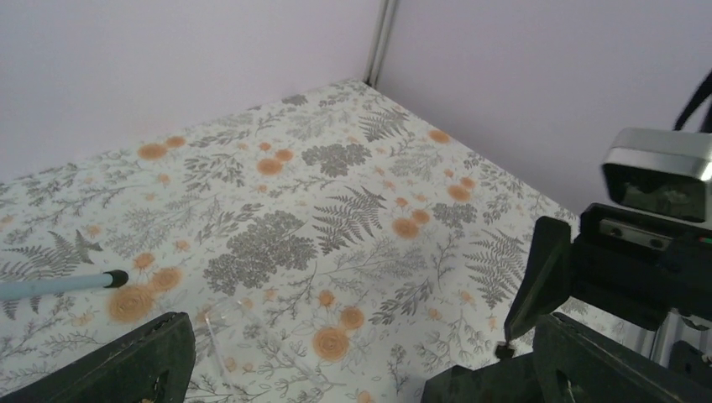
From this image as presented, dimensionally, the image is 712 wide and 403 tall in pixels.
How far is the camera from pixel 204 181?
1.767ft

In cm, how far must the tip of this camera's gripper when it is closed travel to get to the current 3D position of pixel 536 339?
4.5

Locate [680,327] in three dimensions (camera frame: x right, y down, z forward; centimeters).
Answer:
(46.3, 18.2, 51.5)

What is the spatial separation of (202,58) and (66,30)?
0.178m

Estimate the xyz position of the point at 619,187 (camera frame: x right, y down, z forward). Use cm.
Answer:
(13.9, -0.7, 19.1)

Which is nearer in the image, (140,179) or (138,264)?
(138,264)

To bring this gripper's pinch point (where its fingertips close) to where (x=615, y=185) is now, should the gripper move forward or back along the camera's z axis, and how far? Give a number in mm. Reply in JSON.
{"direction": "forward", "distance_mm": 97}

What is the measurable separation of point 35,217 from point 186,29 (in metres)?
0.319

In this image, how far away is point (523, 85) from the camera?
688 millimetres

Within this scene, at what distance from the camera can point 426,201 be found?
60.4cm

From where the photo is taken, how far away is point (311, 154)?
2.084ft

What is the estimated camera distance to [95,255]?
420mm

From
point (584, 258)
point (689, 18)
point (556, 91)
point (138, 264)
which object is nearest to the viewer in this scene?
point (584, 258)

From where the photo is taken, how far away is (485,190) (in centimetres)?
65.9

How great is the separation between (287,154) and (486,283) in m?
0.376

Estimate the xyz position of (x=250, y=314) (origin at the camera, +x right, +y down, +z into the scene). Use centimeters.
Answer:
(-12.0, 12.8, 40.7)

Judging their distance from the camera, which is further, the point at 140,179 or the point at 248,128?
the point at 248,128

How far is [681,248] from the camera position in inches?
7.43

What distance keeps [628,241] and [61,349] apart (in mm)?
480

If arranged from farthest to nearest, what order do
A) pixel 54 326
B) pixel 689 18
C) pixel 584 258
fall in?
pixel 689 18
pixel 54 326
pixel 584 258

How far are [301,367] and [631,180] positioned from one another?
1.090 feet

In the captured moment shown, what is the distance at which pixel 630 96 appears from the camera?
0.586 m

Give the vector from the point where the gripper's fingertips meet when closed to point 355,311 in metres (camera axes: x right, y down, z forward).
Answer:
(-0.004, 0.098, 0.341)

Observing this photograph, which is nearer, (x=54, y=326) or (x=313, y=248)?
(x=54, y=326)

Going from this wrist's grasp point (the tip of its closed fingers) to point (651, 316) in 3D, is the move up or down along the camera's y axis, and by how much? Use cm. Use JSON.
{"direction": "down", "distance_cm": 3.5}

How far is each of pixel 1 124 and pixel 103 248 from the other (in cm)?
19.4

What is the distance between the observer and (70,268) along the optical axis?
40.3cm
